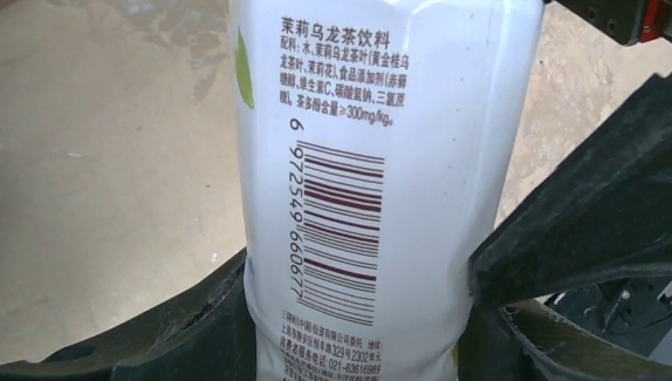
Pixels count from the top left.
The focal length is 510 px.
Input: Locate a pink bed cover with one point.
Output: not in view
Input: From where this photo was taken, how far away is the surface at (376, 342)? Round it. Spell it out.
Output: ten centimetres
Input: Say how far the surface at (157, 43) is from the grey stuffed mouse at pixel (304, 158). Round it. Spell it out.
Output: no grey stuffed mouse visible
